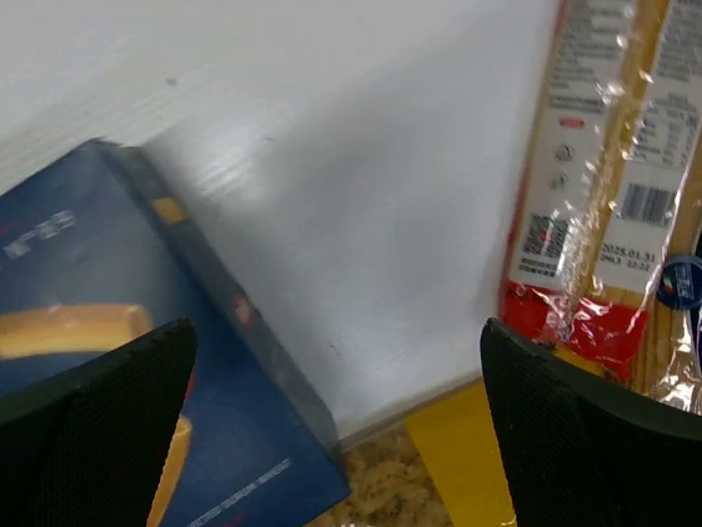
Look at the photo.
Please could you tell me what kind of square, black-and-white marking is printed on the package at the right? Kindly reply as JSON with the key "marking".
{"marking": "QR code"}

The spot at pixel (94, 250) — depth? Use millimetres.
194 mm, roughly.

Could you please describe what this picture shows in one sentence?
A gripper's two black fingers are over a white surface, with a dark blue box on the left, clear packs of long pasta on the right and a partly visible yellow and brown package at the bottom.

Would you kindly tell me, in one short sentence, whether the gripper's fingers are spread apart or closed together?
The gripper's fingers are spread apart.

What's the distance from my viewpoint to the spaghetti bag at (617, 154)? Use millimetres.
About 266 mm from the camera.

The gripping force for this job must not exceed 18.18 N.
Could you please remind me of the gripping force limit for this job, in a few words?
18.18 N at most

